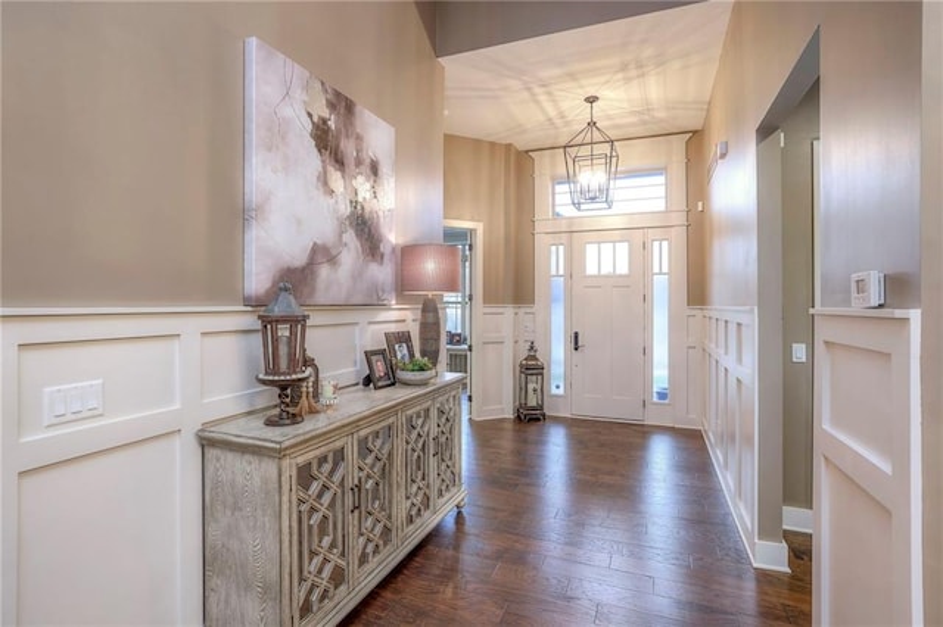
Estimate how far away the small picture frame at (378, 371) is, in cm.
261.1
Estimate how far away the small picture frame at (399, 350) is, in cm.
288.1
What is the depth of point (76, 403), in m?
1.33
